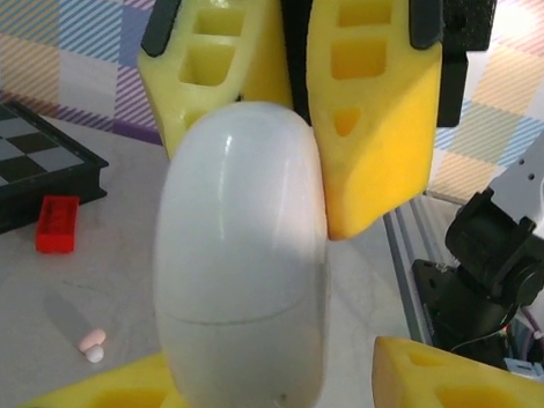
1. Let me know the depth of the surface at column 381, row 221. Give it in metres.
Around 0.629 m
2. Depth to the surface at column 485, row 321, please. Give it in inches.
Around 16.8 in
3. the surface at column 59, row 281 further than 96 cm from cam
No
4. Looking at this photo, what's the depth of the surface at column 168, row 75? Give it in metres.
Around 0.089 m
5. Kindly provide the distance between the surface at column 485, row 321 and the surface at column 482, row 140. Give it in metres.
Around 0.369 m
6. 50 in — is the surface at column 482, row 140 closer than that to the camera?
Yes
